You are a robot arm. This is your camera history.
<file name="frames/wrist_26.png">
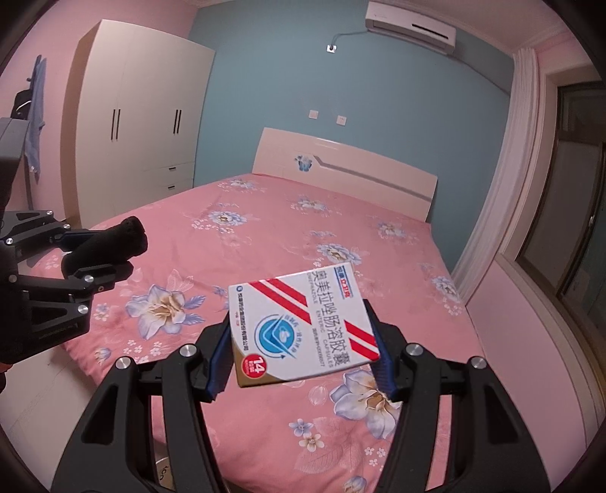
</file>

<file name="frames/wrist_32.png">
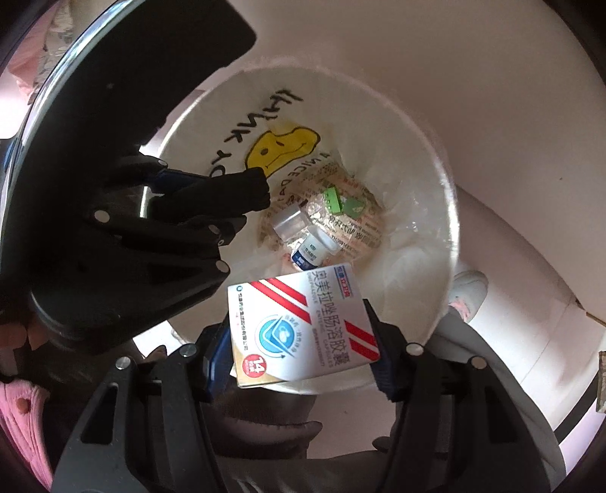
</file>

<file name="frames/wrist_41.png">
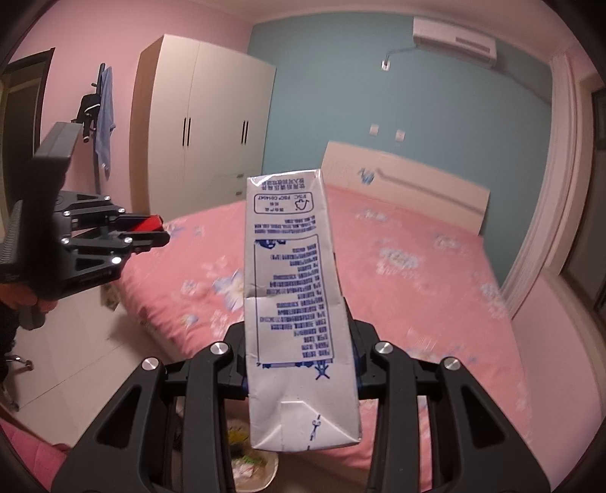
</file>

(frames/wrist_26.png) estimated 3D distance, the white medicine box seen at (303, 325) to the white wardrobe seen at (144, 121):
2.43 metres
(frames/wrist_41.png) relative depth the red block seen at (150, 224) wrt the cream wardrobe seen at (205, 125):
-1.75 metres
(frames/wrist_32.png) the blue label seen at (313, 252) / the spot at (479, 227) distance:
0.32 metres
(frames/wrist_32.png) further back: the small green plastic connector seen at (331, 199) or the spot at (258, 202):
the small green plastic connector seen at (331, 199)
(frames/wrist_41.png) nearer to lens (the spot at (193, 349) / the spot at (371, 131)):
the spot at (193, 349)
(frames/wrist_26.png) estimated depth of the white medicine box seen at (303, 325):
0.09 metres
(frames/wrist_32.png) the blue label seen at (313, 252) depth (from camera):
0.40 metres
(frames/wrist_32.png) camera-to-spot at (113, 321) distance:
0.05 metres
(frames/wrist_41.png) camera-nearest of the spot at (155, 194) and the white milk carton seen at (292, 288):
the white milk carton seen at (292, 288)
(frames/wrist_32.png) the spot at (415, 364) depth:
0.07 metres
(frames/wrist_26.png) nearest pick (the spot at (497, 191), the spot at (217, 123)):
the spot at (497, 191)
